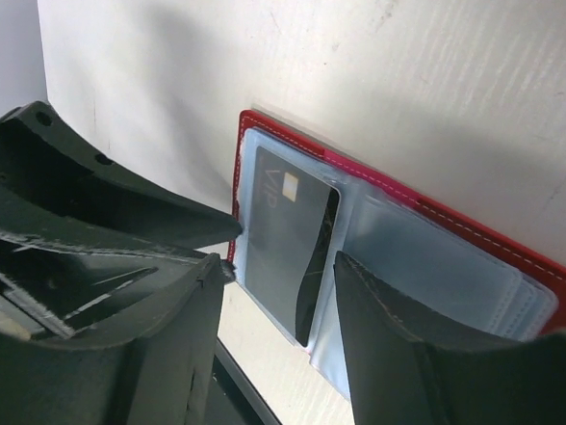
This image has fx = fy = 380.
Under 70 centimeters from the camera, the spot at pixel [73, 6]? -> Yes.
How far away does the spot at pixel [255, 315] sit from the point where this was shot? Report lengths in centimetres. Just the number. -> 22.9
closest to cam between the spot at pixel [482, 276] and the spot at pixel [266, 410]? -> spot at pixel [482, 276]
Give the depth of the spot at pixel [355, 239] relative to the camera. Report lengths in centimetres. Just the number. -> 14.5
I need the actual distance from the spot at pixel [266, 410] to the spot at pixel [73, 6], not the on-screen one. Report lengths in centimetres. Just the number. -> 41.1
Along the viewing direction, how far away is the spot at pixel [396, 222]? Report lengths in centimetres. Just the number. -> 13.0
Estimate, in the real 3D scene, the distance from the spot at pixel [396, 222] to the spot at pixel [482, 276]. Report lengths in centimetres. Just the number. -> 3.2
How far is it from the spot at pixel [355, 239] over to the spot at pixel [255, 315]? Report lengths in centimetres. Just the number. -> 10.9
